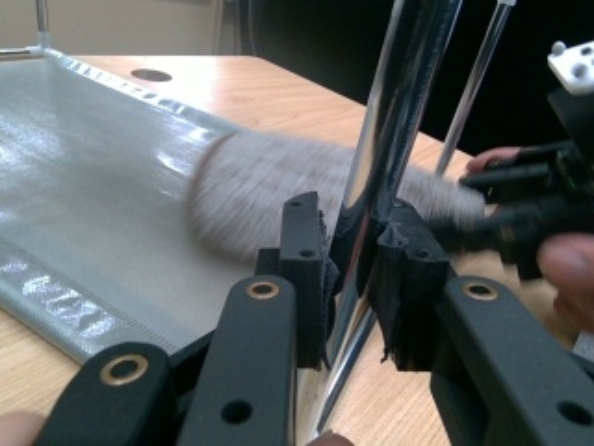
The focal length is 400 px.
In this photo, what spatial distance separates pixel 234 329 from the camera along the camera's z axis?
0.212 feet

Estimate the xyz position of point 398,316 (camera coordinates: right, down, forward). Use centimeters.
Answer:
(2.1, 1.9, 8.2)

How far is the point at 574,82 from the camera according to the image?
16.2 centimetres

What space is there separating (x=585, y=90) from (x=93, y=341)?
0.238m

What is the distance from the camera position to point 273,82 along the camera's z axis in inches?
23.57

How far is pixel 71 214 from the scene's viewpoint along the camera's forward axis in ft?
0.837

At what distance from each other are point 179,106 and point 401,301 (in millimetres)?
415

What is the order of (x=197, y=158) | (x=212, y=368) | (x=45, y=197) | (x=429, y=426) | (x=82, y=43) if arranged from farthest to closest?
(x=82, y=43) > (x=197, y=158) > (x=45, y=197) > (x=429, y=426) > (x=212, y=368)

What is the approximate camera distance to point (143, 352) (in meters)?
0.063

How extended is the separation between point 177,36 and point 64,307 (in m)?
1.841

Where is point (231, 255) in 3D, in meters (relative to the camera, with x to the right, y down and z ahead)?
(-0.041, 0.020, 0.249)

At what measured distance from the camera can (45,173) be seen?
0.285m

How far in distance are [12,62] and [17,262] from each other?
0.349 meters

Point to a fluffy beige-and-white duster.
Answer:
(273, 186)

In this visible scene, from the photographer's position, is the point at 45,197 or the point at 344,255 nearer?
the point at 344,255

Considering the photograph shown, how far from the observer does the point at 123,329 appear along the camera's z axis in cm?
19.3

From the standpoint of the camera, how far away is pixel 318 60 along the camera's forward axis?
132.3 cm
